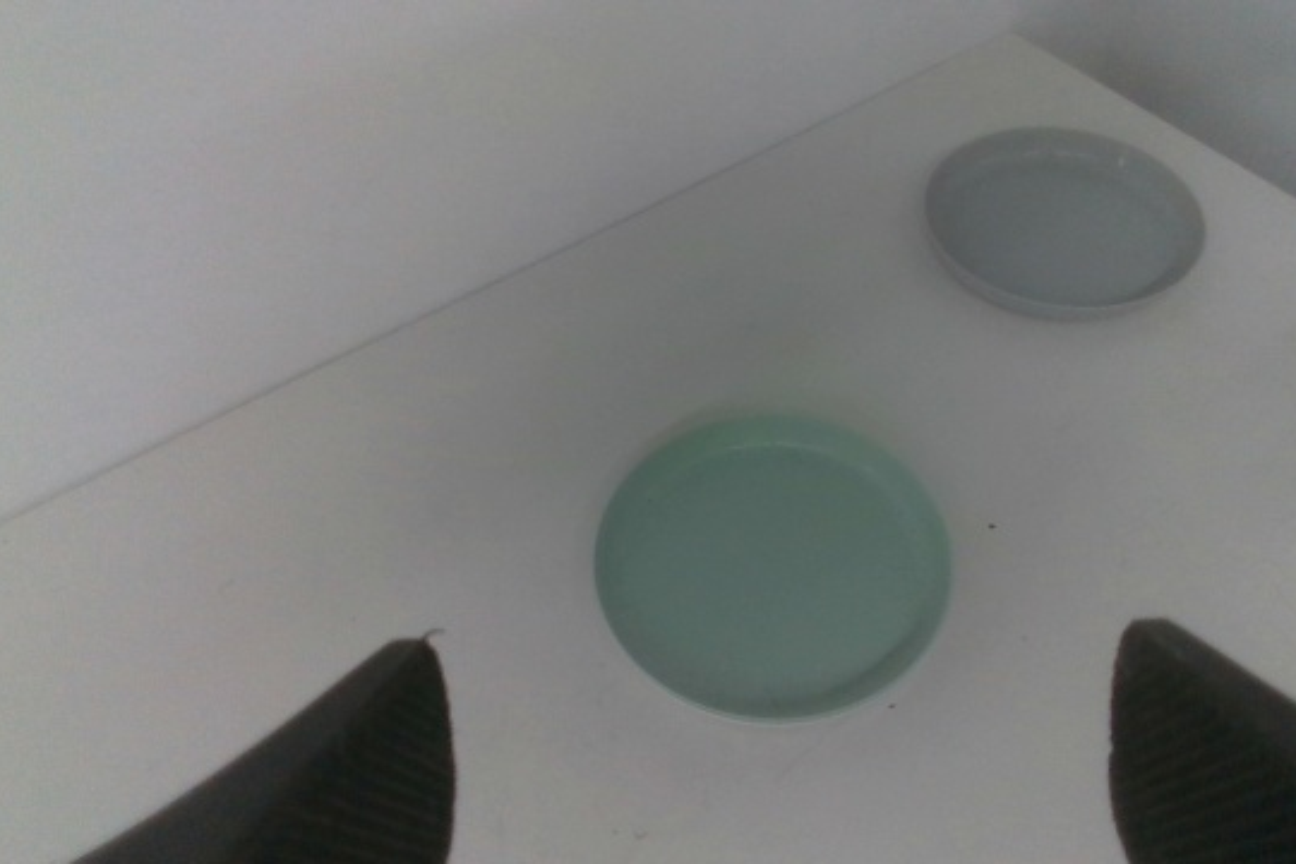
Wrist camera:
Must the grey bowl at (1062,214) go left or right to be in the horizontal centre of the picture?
left
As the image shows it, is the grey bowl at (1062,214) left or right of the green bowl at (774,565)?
right
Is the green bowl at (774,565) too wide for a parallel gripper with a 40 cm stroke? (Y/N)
N
